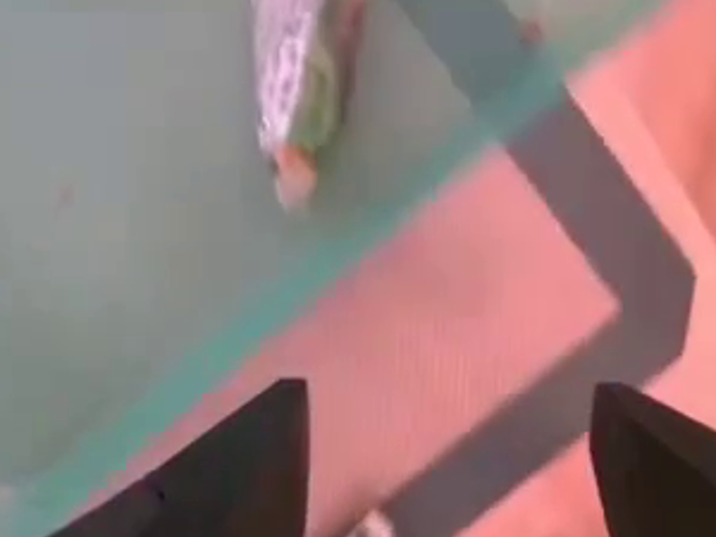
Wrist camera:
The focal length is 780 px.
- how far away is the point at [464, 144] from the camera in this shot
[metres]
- 0.241 metres
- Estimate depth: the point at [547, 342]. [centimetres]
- 24.8 centimetres
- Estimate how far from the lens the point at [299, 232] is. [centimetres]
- 24.2 centimetres
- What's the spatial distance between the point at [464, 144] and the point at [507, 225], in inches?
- 1.1 inches
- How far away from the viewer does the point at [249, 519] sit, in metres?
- 0.071 metres
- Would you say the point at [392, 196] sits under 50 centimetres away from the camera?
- Yep
